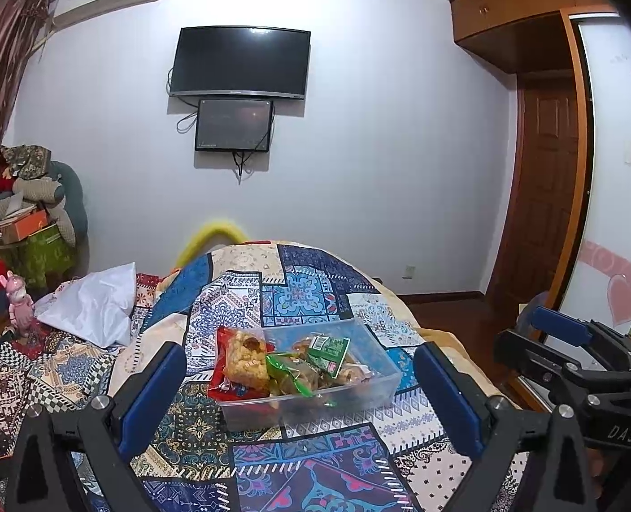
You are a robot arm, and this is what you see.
Pick the farther one: the spot at [377, 208] or the spot at [163, 182]. Answer: The more distant is the spot at [377, 208].
Need depth of the spot at [229, 286] from the camera. Answer in m. Answer: 0.65 m.
If I drew a straight line from the spot at [498, 240] to the spot at [345, 323], how long would it be? Answer in m. Answer: I'd say 2.10 m.
Let me know whether the spot at [346, 230] is farther from the camera than 4 m. Reply YES or NO. Answer: NO.
